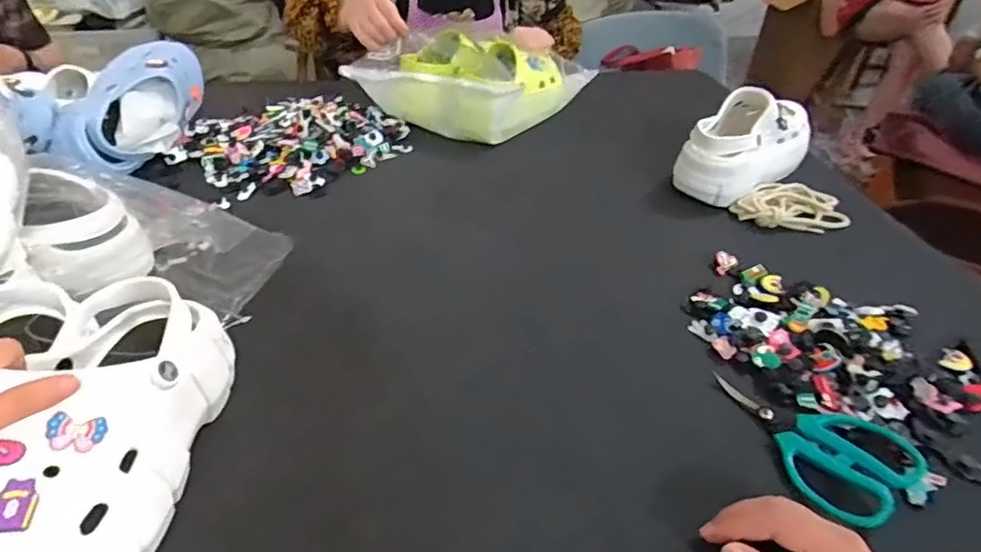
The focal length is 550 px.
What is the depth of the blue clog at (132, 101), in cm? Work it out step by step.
Opposite edges: (183, 43), (100, 164)
True span parallel to the image plane: about 19.8 cm
Apparent span = sqrt((183 - 100)^2 + (164 - 43)^2) = 147 px
Distance = focal length * true span / apparent span = 550 * 19.8 / 147 = 74.1 cm
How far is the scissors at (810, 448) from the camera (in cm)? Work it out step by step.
Opposite edges: (722, 389), (927, 464)
True span parallel to the image plane: about 17.4 cm
Apparent span = sqrt((927 - 722)^2 + (464 - 389)^2) = 218 px
Distance = focal length * true span / apparent span = 550 * 17.4 / 218 = 43.9 cm
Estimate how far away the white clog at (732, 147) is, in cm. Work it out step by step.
Opposite edges: (687, 195), (795, 102)
True span parallel to the image plane: about 19.4 cm
Apparent span = sqrt((795 - 687)^2 + (195 - 102)^2) = 143 px
Distance = focal length * true span / apparent span = 550 * 19.4 / 143 = 74.6 cm
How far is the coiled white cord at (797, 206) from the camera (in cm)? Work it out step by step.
Opposite edges: (727, 207), (850, 220)
True span parallel to the image plane: about 15.7 cm
Apparent span = sqrt((850 - 727)^2 + (220 - 207)^2) = 124 px
Distance = focal length * true span / apparent span = 550 * 15.7 / 124 = 69.6 cm
